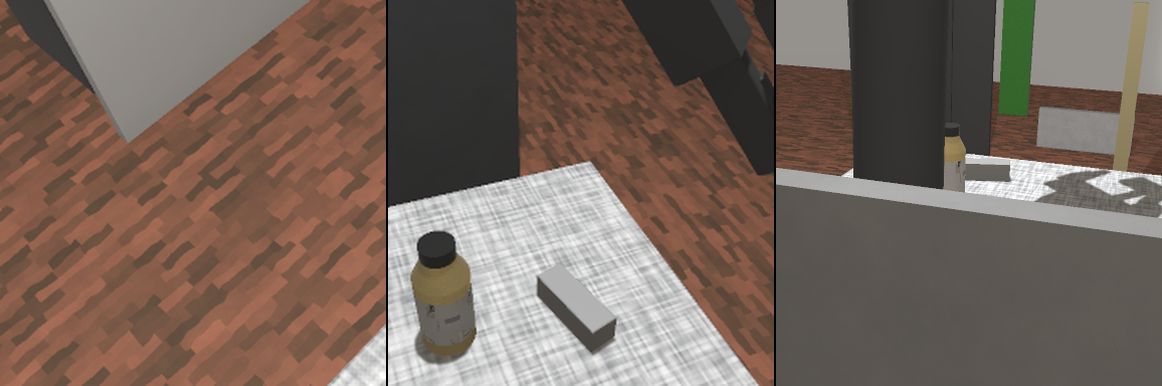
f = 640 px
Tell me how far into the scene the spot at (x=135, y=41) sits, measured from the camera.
4.2 feet
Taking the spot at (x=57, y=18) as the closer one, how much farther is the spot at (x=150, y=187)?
0.6 feet
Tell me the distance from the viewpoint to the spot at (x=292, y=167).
4.3 feet
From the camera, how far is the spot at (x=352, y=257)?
3.9 feet
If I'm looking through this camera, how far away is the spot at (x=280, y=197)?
4.2 feet
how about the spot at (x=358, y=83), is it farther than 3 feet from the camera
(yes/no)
yes
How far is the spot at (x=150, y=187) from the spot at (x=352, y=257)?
1.5 feet
